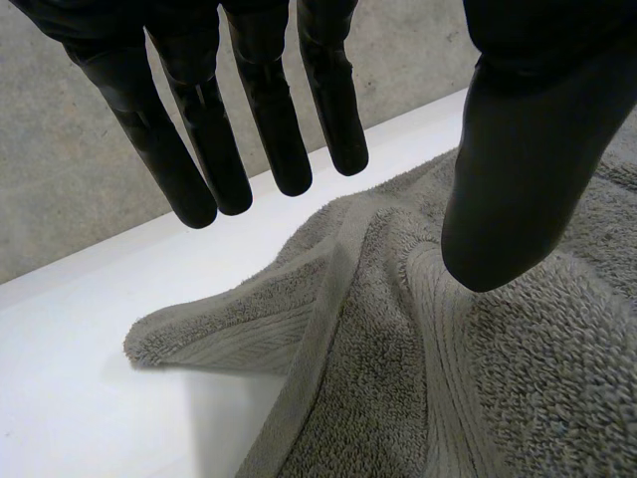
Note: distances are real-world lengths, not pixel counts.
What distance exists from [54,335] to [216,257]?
0.158 m

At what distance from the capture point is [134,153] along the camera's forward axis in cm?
62.3

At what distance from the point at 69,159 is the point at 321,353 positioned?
0.590 m

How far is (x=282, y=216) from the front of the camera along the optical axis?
43.5 centimetres

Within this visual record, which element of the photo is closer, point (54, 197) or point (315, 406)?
point (315, 406)

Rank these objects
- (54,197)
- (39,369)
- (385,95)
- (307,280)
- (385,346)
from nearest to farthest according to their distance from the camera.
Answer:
(385,346), (307,280), (39,369), (54,197), (385,95)

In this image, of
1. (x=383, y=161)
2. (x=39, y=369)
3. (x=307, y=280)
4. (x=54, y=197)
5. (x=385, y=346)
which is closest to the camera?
(x=385, y=346)

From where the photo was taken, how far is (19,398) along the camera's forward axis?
272 mm

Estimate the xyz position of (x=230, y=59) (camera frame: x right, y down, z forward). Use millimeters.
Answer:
(-146, -300, 636)

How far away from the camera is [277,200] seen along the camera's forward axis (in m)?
0.500

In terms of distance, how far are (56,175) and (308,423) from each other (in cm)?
61.2

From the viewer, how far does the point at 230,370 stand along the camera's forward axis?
0.728 ft

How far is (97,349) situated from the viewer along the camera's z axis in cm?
29.8

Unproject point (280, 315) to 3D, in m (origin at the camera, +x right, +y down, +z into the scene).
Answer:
(-0.022, 0.040, 0.214)

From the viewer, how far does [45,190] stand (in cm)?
59.1

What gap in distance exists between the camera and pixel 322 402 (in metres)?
0.163

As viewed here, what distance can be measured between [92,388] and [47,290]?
0.992 feet

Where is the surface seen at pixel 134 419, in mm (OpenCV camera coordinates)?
(-101, 97, 212)

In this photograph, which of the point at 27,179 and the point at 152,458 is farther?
the point at 27,179

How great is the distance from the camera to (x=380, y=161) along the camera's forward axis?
51.0 centimetres

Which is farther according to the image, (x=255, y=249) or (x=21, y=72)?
(x=21, y=72)

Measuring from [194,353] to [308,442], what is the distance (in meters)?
0.110

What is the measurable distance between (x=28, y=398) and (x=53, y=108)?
0.465 meters
